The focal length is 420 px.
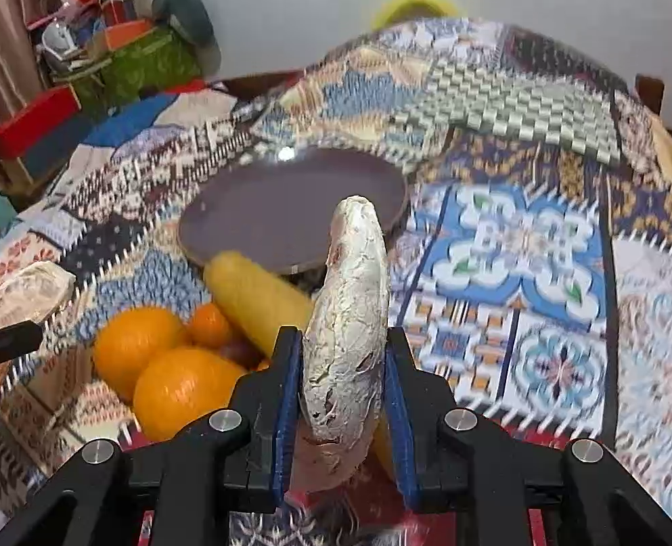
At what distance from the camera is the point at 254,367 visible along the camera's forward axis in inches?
9.51

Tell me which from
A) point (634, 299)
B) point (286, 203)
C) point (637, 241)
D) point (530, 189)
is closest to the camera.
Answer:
point (634, 299)

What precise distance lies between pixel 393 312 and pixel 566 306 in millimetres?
111

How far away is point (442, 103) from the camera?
48.3cm

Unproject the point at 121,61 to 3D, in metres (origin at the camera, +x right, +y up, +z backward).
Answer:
(-0.817, 0.782, -1.288)

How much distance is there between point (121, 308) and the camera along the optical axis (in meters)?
0.290

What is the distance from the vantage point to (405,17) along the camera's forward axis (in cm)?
128.9

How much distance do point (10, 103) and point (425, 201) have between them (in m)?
1.880

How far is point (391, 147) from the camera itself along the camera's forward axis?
42.9 cm

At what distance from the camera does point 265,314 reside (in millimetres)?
198

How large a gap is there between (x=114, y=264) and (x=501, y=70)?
0.552 metres

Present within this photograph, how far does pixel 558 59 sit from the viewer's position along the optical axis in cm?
51.5

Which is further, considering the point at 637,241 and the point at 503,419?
the point at 637,241

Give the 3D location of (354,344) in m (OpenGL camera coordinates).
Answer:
(0.005, -0.018, -0.105)

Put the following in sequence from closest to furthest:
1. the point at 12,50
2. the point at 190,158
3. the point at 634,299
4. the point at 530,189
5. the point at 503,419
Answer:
the point at 503,419
the point at 634,299
the point at 530,189
the point at 190,158
the point at 12,50

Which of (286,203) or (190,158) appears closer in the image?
(286,203)

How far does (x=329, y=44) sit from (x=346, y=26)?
0.357 feet

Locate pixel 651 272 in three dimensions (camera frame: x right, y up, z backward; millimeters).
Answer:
(231, -5, -244)

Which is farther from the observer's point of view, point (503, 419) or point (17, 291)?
point (17, 291)

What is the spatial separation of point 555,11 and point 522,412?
1460 mm

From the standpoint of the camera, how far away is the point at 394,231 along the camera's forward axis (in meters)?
0.315

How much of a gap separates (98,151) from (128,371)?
0.944 meters

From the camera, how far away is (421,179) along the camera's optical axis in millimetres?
368
